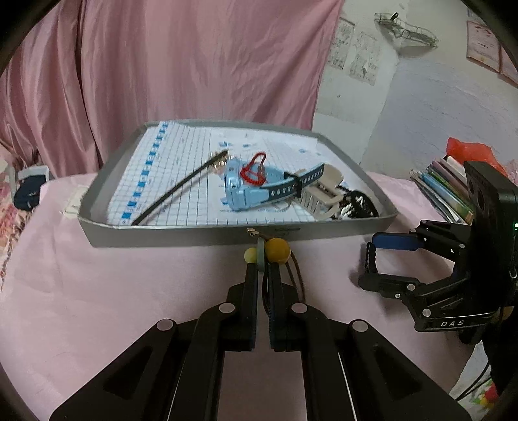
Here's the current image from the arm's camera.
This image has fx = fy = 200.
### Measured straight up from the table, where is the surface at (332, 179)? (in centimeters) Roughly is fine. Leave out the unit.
4

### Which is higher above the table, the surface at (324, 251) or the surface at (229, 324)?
surface at (229, 324)

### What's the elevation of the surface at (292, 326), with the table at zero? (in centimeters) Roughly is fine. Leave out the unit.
6

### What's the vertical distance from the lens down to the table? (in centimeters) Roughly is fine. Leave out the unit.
14

